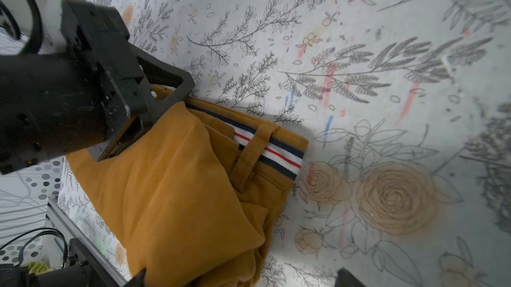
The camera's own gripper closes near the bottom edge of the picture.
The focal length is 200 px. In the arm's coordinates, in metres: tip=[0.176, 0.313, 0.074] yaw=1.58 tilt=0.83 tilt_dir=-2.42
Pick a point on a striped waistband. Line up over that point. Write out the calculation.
Striped waistband: at (268, 146)
Spot straight below the gripper: (292, 251)
Offset right in the image ≈ -0.010 m
Offset up in the image ≈ 0.071 m
Image right, in the arm's axes = (cos(yaw), sin(yaw)) = (cos(1.58), sin(1.58)) = (-0.009, 1.000)
Image up, in the arm's axes = (-sin(yaw), cos(yaw)) = (-1.000, -0.009)
Move = offset right × image right + offset up × image up = -0.010 × (-0.009, 1.000) + 0.071 × (-1.000, -0.009) = (-0.071, -0.011) m
New position = tip + move = (0.176, 0.313) + (-0.071, -0.011) = (0.105, 0.302) m
Length of the move = √((-0.071)² + (-0.011)²) = 0.072 m
Lined up before the move (within 0.02 m)? 0.072 ≥ 0.02, so no
